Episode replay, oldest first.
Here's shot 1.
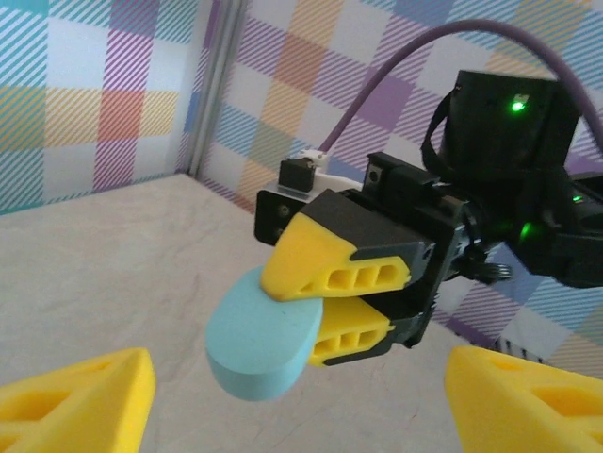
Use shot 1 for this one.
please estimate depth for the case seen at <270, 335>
0.138 m

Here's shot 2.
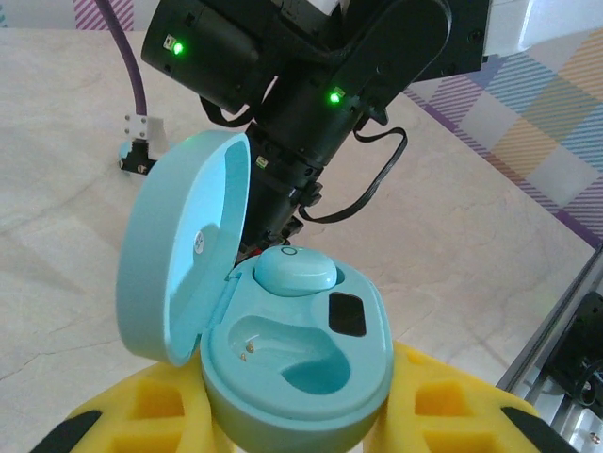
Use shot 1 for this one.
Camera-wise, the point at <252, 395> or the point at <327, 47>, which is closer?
The point at <252, 395>

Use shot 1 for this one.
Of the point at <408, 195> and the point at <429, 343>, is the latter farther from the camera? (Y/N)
Y

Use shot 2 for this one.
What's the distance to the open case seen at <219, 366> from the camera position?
0.066 m

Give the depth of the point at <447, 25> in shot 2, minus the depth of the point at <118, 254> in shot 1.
-0.358 m

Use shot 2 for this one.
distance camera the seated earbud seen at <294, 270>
0.089 m

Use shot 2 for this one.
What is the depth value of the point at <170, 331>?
0.072 m

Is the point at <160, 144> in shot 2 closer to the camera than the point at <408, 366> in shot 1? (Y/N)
Y

